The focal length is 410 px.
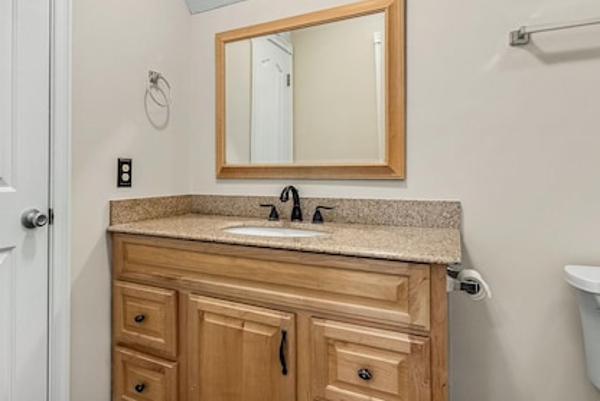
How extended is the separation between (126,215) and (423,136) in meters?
1.26

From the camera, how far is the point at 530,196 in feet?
5.17

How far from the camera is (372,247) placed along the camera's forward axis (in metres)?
1.23

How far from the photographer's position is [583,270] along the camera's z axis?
4.69 feet

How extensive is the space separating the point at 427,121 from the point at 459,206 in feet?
1.15

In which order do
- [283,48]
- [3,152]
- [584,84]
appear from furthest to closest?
[283,48] → [584,84] → [3,152]

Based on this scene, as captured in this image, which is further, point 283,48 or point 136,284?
point 283,48

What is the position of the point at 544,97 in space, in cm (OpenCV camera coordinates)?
(83, -36, 155)

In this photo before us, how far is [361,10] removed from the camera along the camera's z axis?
68.6 inches

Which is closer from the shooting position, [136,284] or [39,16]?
[39,16]

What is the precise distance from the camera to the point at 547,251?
1.57 metres

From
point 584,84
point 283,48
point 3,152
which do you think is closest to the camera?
point 3,152

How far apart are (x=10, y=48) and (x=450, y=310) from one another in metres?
1.80

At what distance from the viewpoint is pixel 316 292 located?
4.13 ft

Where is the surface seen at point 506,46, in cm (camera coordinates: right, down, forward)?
(73, -56, 158)

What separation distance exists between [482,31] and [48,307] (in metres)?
1.87

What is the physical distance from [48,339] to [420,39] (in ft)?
5.88

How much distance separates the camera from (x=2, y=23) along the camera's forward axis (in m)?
1.16

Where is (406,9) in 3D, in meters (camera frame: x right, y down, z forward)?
(0.41, -0.77, 1.70)

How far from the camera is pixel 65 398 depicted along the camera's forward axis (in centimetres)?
141

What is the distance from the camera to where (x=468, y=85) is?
1632mm

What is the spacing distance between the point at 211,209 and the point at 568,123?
1493 mm
